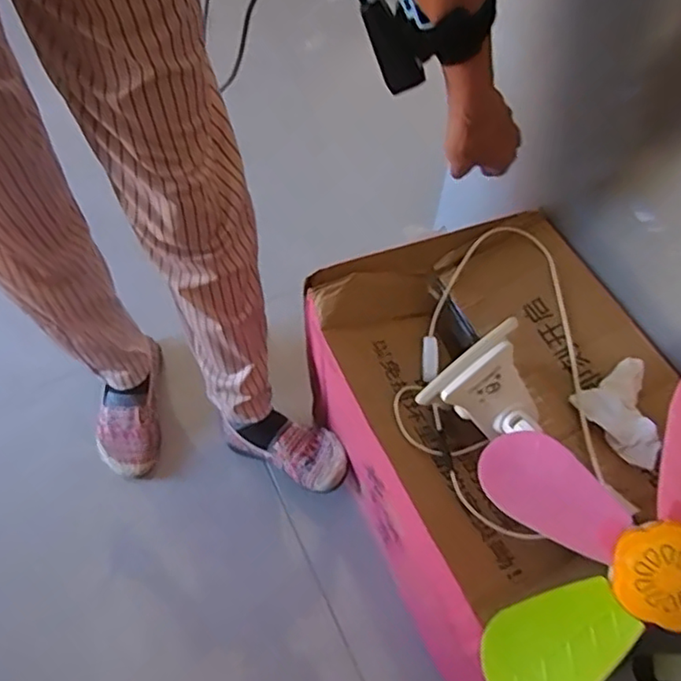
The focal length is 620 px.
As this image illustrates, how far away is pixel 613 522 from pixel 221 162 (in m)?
0.481

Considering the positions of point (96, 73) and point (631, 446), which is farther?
point (631, 446)

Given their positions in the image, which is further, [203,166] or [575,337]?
[575,337]

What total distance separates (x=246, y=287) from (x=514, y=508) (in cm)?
37.7

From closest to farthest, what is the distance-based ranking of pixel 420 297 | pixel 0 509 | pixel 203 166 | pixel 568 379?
1. pixel 203 166
2. pixel 568 379
3. pixel 420 297
4. pixel 0 509

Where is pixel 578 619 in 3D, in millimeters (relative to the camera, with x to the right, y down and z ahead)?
(186, 218, 484)

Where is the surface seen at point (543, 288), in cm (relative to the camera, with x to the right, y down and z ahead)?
(22.7, -5.8, 69.0)

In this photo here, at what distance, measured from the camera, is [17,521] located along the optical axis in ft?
3.598

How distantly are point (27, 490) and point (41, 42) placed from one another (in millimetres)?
886

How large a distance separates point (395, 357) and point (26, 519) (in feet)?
2.678

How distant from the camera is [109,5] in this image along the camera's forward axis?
0.452 metres

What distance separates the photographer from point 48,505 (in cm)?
113.1

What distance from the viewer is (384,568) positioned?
83.8 centimetres

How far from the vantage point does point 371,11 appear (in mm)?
443

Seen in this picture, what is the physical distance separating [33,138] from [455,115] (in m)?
0.397

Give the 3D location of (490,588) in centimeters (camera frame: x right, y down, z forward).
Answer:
(12.8, 21.1, 52.8)

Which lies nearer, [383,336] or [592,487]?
[592,487]

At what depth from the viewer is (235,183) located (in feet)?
2.053

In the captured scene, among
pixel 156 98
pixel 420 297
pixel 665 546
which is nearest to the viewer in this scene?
pixel 665 546

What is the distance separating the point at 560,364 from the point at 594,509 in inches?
7.94

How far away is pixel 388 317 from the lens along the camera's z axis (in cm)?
69.0

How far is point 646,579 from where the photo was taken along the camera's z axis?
46.4 centimetres

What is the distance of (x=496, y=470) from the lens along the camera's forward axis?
1.658 feet
